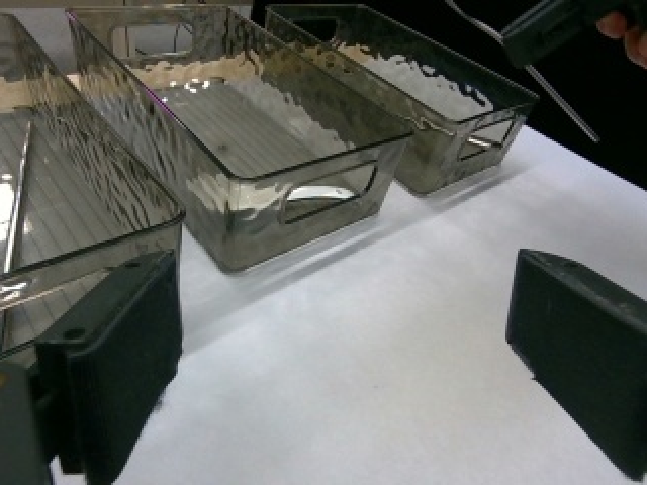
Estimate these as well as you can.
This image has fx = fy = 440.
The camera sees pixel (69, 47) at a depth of 39.6 cm.
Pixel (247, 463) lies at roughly 20.1 cm from the camera.
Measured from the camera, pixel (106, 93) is 33.8 cm away.
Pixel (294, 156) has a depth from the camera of 39.7 cm.
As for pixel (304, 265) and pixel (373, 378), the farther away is pixel (304, 265).
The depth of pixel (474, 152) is 40.9 cm.
